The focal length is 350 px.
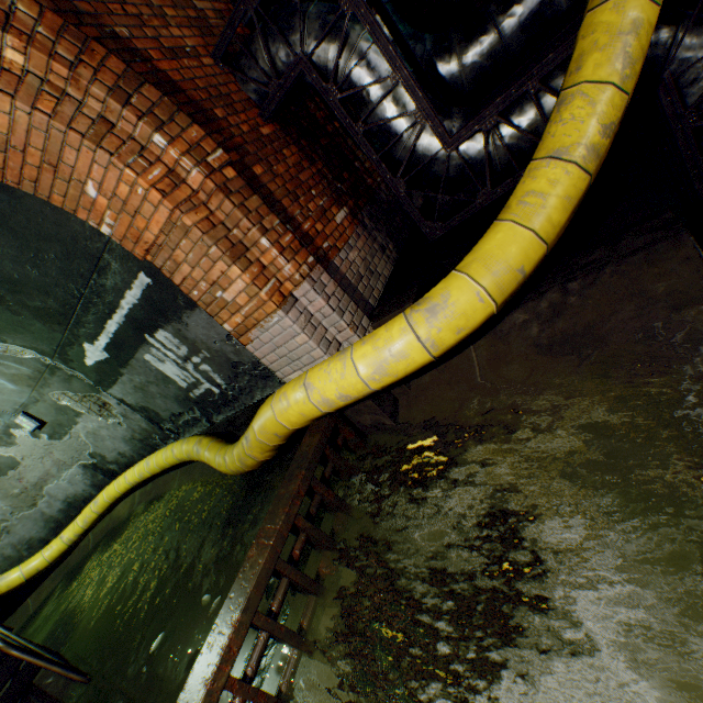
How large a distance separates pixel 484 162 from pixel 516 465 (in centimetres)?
265

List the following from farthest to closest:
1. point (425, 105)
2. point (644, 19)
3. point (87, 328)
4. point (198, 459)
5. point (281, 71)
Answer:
point (198, 459) > point (87, 328) > point (281, 71) > point (425, 105) > point (644, 19)

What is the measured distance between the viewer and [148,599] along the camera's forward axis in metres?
4.64

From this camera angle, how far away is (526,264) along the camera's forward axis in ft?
7.47

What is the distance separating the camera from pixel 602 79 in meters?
2.11

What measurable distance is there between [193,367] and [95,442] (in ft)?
14.8

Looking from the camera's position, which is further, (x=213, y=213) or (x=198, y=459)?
(x=198, y=459)

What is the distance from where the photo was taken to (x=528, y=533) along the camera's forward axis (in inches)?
79.9

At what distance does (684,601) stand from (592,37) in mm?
3069

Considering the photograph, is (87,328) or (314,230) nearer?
(314,230)

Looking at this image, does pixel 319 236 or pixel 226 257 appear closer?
pixel 226 257

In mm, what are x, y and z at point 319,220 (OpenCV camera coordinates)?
(-333, -1350, 3615)

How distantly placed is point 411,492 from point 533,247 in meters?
1.90

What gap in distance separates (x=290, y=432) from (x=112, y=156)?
2456 millimetres

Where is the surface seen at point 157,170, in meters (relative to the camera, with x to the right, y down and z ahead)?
(-1.36, -1.26, 2.46)

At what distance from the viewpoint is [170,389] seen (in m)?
5.65

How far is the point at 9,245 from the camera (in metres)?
3.77

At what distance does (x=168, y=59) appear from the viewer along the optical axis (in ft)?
9.58

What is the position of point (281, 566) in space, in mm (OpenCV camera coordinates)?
(-457, 1407, 2303)

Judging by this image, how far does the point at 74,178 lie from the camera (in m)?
2.40

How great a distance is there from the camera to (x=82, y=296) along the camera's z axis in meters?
4.50

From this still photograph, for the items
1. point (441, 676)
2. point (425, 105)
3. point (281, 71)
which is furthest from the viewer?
point (281, 71)

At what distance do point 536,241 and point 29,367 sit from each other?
7921mm
